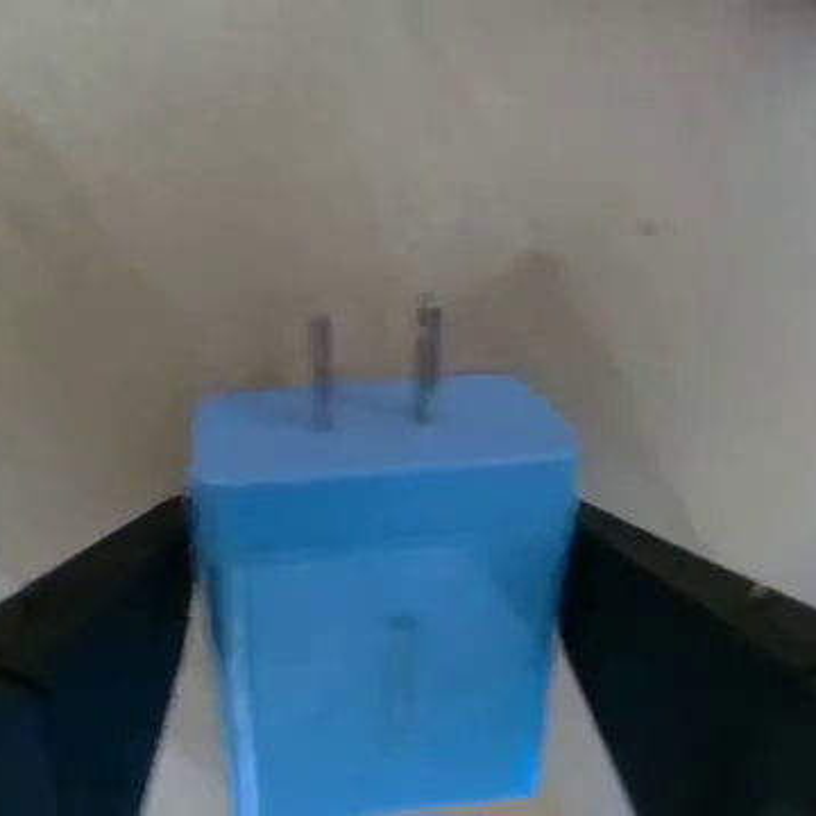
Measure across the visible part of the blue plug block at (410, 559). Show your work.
Actual size ≈ 4.3 cm
Edges: (206, 581), (568, 543)
Apparent size = √((568 − 206)² + (581 − 543)²) = 364 px
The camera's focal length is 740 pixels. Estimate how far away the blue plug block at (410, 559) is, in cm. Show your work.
Depth = focal length × actual size / apparent size = 740 × 4.3 / 364 = 8.7 cm
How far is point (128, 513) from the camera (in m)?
0.111
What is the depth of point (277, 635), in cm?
8.7
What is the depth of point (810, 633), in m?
0.064
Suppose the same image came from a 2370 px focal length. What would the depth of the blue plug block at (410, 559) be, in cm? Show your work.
Depth = focal length × actual size / apparent size = 2370 × 4.3 / 364 = 28.0 cm
